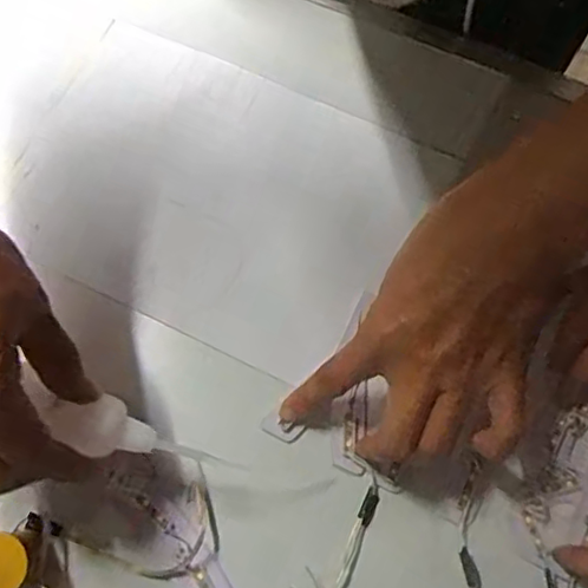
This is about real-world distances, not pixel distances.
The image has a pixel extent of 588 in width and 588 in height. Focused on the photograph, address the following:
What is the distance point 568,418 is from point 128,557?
27.3 cm

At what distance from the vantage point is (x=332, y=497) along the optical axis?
407mm

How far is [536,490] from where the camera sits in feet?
1.334

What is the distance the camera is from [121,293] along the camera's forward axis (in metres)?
0.442

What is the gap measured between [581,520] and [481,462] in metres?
0.066

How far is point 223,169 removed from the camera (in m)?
0.479

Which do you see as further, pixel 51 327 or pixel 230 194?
pixel 230 194

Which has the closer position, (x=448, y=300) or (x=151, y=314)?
(x=448, y=300)

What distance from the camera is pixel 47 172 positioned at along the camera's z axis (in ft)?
1.554

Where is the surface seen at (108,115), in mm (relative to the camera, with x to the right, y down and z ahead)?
(-132, -127, 494)

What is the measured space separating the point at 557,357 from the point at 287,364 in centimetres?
16.3

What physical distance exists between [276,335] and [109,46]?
251mm

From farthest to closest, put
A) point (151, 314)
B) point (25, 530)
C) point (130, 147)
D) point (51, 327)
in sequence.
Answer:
point (130, 147) → point (151, 314) → point (25, 530) → point (51, 327)

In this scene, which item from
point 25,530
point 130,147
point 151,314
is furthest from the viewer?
point 130,147

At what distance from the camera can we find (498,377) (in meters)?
0.345

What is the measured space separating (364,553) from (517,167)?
23.1 centimetres

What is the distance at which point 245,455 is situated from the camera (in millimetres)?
413

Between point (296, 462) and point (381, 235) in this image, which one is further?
point (381, 235)

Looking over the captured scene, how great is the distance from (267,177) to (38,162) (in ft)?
0.519

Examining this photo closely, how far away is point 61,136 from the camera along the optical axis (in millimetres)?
486

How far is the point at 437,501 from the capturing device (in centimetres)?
40.3

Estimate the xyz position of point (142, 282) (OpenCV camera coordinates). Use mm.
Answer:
(-99, -7, 448)

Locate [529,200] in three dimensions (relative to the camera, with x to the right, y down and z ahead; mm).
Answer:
(109, -43, 322)
